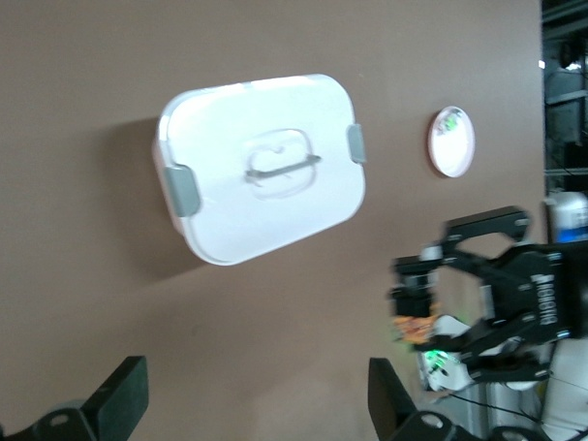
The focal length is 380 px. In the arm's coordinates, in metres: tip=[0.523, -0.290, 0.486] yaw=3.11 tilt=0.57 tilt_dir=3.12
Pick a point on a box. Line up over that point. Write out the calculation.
Box: at (260, 165)
Spot straight below the gripper: (102, 258)
Error right in the image: about 0.189 m
Error up in the image: about 0.133 m
Image right, in the arm's axes = (cos(yaw), sin(yaw)) = (cos(3.11), sin(3.11)) = (-1.000, 0.032)
Image up, in the arm's axes = (-sin(yaw), cos(yaw)) = (-0.032, -1.000)
Move = error right * image right + error up * image up = 0.189 * (-1.000, 0.032) + 0.133 * (-0.032, -1.000) = (-0.193, -0.127) m
Goal = tip + move = (0.523, -0.290) + (-0.193, -0.127) = (0.330, -0.417) m
Distance to move = sqrt((-0.193)^2 + (-0.127)^2) = 0.231 m
Lined up already (within 0.02 m)? 0.231 >= 0.02, so no
